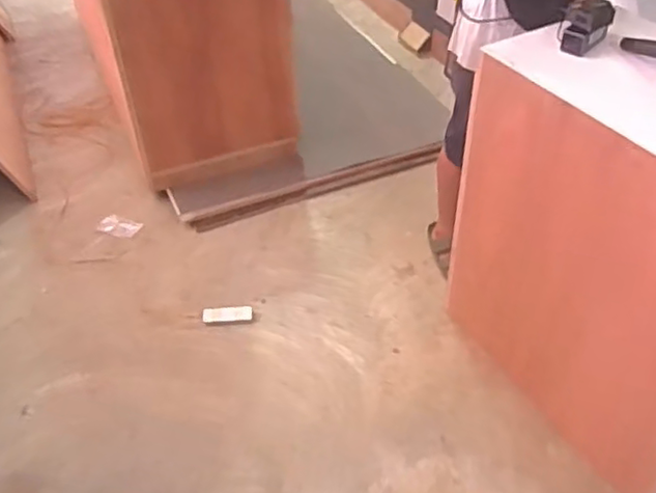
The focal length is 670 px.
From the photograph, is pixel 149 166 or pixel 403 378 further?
pixel 149 166

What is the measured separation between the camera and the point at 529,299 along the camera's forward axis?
168.4 centimetres

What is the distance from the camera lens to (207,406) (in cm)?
186.1

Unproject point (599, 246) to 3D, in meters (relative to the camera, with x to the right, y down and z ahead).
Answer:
(0.569, 0.000, 1.409)

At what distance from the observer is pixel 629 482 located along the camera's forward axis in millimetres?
1508

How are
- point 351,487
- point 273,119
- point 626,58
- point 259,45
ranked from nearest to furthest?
point 626,58 → point 351,487 → point 259,45 → point 273,119

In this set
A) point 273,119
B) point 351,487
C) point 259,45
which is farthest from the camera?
point 273,119

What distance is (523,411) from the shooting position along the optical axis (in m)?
1.777

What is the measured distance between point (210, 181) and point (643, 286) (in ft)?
5.389

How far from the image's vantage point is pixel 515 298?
172.7 cm

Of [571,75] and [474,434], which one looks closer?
[571,75]

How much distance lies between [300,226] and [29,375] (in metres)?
0.982

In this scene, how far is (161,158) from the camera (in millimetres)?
2452

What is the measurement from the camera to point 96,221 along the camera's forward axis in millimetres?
2408

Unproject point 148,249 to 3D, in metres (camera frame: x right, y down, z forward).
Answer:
(-0.610, 0.010, 2.298)

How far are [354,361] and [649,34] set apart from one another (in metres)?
1.125

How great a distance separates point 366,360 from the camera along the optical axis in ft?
6.371

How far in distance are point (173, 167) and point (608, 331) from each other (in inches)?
64.40

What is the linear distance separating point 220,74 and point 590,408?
1523 mm

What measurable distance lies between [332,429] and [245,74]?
121.6cm

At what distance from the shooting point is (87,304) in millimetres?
2130

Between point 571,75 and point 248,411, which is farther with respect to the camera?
point 248,411

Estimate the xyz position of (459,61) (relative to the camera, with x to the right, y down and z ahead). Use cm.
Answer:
(33.9, -47.7, 173.0)
